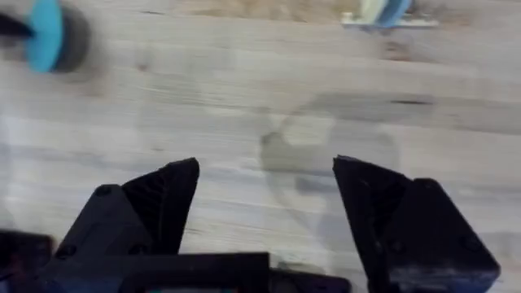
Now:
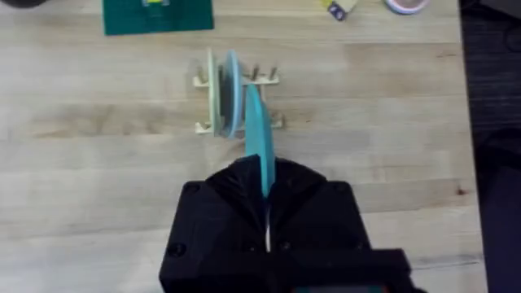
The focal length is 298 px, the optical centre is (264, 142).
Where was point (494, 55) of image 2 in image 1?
out of view
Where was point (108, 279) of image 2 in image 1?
[244, 152]
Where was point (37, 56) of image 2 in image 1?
out of view
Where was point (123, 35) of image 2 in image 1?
out of view
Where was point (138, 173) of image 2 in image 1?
[280, 59]
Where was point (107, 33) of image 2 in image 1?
out of view
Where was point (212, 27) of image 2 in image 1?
out of view
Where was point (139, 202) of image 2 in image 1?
[277, 87]
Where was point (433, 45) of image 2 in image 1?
out of view
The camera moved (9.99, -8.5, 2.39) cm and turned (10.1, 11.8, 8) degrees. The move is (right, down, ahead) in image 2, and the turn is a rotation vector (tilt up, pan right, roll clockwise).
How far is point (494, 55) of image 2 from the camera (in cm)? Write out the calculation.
Match in image 1: out of view, so can't triangulate
Depth by eye ≈ 156.1 cm
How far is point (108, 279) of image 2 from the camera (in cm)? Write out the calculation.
Match in image 1: (244, 152)
Lens distortion: small
With the camera's turn undone = (244, 152) rotated by (-10.1, -11.8, -8) degrees = (185, 214)
Shift in x = 185 - 108 = 77 px
Pixels from centre = 185 - 264 = -79 px
Depth = (focal length * move right - pixels from centre * move ahead) / shift = (298 * 9.99 - (-79) * 2.39) / 77 = (2977.02 - (-188.81)) / 77 = 3165.83 / 77 = 41.1 cm
